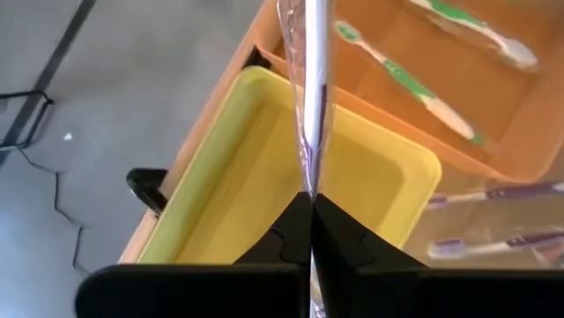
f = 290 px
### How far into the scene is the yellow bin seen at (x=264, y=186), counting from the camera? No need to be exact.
30 cm.

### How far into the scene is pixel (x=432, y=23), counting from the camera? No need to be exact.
28 cm.

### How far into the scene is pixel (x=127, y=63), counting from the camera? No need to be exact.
133 cm.

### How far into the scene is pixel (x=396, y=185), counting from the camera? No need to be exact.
28 cm.

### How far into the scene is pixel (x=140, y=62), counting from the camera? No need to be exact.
131 cm.

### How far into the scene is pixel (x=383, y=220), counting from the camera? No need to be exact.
28 cm.

